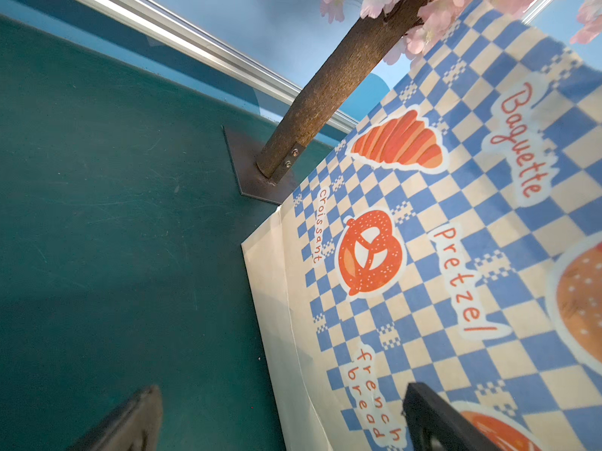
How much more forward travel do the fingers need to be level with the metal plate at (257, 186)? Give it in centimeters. 31.1
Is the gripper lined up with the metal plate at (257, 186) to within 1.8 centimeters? no
